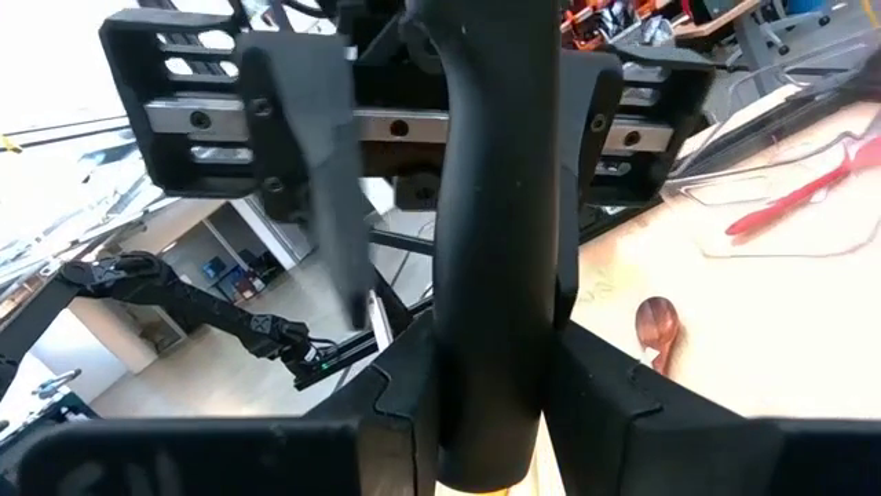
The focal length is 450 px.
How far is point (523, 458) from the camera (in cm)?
9.4
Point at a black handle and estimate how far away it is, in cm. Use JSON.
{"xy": [496, 234], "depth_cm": 7.9}
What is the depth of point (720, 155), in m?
0.637
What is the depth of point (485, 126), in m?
0.074
